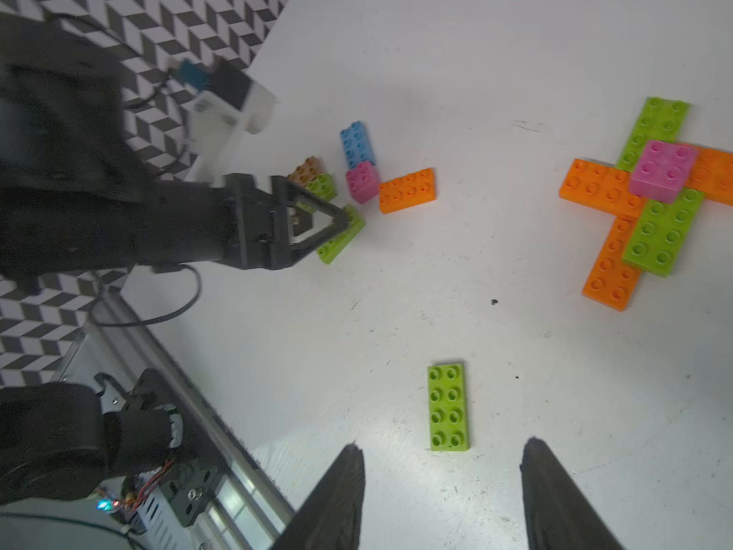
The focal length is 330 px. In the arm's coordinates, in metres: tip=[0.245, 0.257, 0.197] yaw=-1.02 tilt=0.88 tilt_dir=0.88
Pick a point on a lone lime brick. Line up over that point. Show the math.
Lone lime brick: at (448, 407)
Spot straight below the gripper: (497, 416)
Error right in the image: about -0.037 m
Error up in the image: about 0.005 m
Image right, in the arm's axes = (cos(yaw), sin(yaw)) = (cos(-1.02), sin(-1.02)) = (0.523, -0.852)
Image up, in the arm's axes = (-sin(yaw), cos(yaw)) = (0.852, 0.523)
Move = error right * image right + error up * image up = -0.037 * (0.523, -0.852) + 0.005 * (0.852, 0.523) = (-0.015, 0.034) m
New position = tip + move = (0.245, 0.257) + (-0.015, 0.034) = (0.230, 0.291) m
Distance to move = sqrt((-0.015)^2 + 0.034^2) = 0.037 m
Lined up to begin with (within 0.02 m)? 0.037 >= 0.02, so no
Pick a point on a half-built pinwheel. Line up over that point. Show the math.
Half-built pinwheel: at (663, 170)
Spot straight below the gripper: (497, 416)
Error right in the image: about 0.131 m
Error up in the image: about 0.153 m
Image right, in the arm's axes = (cos(yaw), sin(yaw)) = (cos(-1.02), sin(-1.02)) = (0.523, -0.852)
Image up, in the arm's axes = (-sin(yaw), cos(yaw)) = (0.852, 0.523)
Move = error right * image right + error up * image up = 0.131 * (0.523, -0.852) + 0.153 * (0.852, 0.523) = (0.199, -0.032) m
New position = tip + move = (0.245, 0.257) + (0.199, -0.032) = (0.444, 0.225) m
Distance to move = sqrt(0.199^2 + (-0.032)^2) = 0.202 m
Lined up to begin with (within 0.02 m)? 0.202 >= 0.02, so no
